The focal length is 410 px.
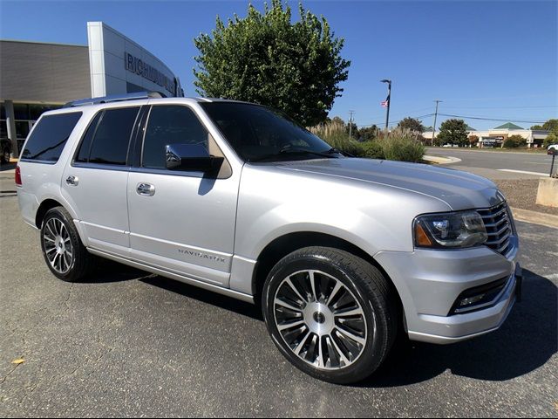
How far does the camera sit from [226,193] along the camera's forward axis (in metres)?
2.87

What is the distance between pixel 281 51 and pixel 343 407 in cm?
1185

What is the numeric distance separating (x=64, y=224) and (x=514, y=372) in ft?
13.4

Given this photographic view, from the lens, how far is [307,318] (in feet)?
8.68

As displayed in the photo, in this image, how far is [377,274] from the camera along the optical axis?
237cm

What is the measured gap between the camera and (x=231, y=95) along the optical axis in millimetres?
12734

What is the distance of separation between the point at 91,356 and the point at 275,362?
4.21 ft

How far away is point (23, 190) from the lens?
4.74m

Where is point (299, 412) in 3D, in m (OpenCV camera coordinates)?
(0.12, 1.14, 2.31)

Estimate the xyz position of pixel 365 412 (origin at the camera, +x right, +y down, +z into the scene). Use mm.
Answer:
(487, 1139, 2314)

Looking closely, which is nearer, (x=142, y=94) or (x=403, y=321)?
(x=403, y=321)

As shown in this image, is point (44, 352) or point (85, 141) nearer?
point (44, 352)

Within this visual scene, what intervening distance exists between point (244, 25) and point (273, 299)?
39.1 feet

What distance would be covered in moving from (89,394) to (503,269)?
2.56 meters

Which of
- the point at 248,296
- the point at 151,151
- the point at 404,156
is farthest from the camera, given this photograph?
the point at 404,156

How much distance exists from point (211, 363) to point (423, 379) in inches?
54.8

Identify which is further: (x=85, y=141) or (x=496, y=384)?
(x=85, y=141)

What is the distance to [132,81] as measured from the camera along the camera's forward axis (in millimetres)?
23781

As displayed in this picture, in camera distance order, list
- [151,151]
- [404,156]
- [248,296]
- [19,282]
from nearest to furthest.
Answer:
1. [248,296]
2. [151,151]
3. [19,282]
4. [404,156]

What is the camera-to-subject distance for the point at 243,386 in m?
2.54

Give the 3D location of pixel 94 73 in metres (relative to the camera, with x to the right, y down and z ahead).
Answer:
(-9.23, -6.79, 20.62)

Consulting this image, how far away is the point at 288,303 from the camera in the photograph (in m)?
2.69

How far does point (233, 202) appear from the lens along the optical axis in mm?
2834
